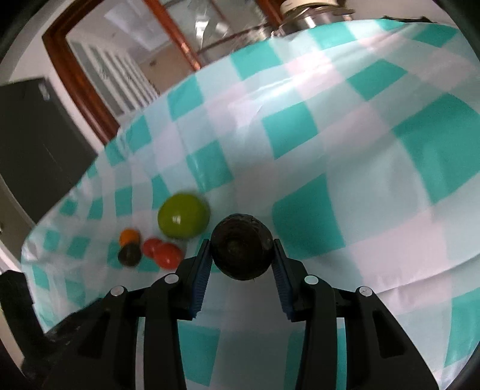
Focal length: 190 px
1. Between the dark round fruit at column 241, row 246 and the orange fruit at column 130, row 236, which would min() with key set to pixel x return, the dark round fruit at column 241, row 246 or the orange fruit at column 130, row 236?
The orange fruit.
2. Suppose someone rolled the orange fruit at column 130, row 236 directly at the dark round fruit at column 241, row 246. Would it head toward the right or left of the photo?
Right.
